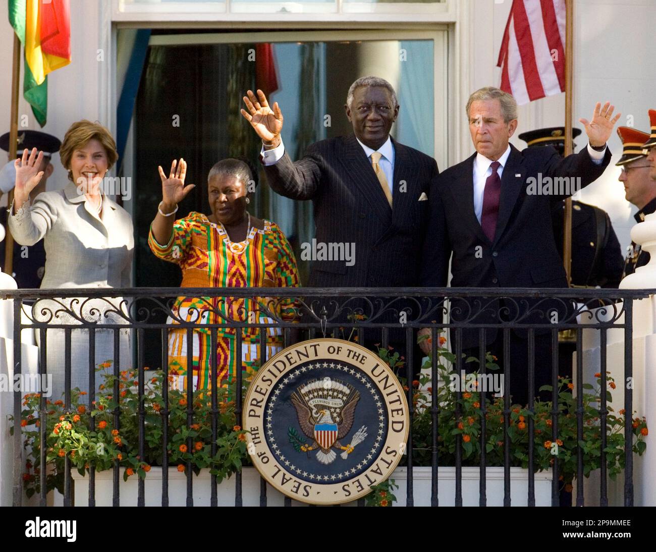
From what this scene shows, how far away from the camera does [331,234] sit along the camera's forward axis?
13.3 m

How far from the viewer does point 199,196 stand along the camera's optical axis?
644 inches

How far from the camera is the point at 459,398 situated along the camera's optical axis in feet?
39.2

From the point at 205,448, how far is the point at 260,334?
1.01 metres

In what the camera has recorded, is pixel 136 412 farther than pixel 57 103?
No

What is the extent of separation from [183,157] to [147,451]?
4714 mm

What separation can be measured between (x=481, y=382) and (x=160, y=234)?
220cm

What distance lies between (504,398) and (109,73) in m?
5.14

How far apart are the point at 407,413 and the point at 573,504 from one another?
7.46ft

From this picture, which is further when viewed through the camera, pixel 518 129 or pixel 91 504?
pixel 518 129

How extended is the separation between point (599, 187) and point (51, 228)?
4.03 metres

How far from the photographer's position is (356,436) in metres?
11.8

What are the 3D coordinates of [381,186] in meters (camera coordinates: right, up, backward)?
(0.29, 0.49, -13.34)

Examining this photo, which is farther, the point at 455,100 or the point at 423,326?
the point at 455,100

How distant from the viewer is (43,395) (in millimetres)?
11836

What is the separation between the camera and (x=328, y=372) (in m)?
11.9

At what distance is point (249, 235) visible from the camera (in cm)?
1362

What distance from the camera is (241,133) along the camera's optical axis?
1652 centimetres

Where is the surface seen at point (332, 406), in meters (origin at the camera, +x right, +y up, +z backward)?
(0.02, -0.65, -11.87)

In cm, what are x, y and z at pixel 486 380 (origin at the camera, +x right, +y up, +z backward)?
(81, -54, -1234)
